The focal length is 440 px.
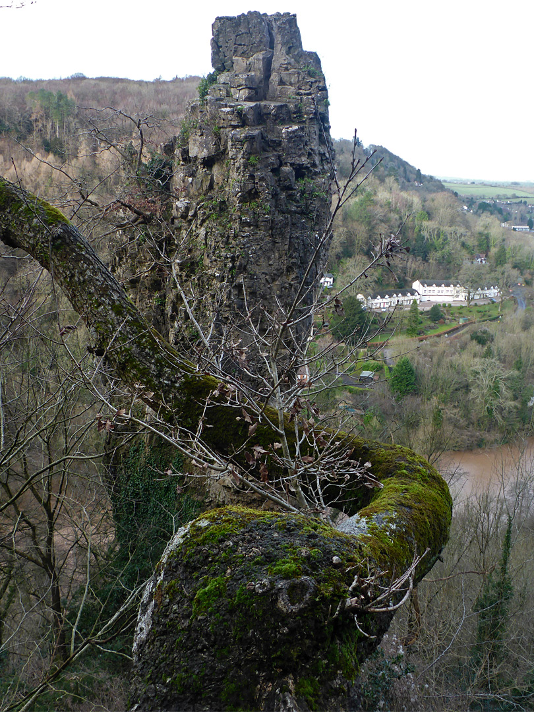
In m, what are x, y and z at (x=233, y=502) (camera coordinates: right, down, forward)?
(-0.46, 2.01, 6.08)

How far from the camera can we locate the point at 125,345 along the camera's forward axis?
450 cm

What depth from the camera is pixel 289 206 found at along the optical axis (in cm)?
1119

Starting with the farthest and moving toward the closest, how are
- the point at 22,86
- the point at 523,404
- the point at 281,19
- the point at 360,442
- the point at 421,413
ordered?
the point at 22,86, the point at 523,404, the point at 421,413, the point at 281,19, the point at 360,442

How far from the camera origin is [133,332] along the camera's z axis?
15.0ft

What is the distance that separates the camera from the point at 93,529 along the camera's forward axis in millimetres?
9055

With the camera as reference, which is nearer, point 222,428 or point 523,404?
point 222,428

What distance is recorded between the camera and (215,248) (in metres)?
10.8

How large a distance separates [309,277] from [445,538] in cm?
840

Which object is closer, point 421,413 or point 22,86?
point 421,413

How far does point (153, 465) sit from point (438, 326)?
33.8m

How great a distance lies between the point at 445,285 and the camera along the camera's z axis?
43375 millimetres

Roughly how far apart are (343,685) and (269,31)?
1424 cm

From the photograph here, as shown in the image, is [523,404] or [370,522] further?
[523,404]

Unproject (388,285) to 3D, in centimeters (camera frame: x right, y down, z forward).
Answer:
(1115, -649, 4059)

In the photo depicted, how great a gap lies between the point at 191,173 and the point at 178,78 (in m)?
41.9

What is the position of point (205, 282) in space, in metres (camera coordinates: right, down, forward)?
(-1.51, -1.80, 10.88)

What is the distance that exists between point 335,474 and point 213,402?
121 centimetres

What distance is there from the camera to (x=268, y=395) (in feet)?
9.91

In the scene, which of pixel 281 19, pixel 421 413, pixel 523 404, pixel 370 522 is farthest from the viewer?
pixel 523 404

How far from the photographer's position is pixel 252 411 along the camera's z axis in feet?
13.0

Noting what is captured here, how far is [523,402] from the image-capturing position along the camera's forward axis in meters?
25.4

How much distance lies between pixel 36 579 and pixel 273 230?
8.97 meters
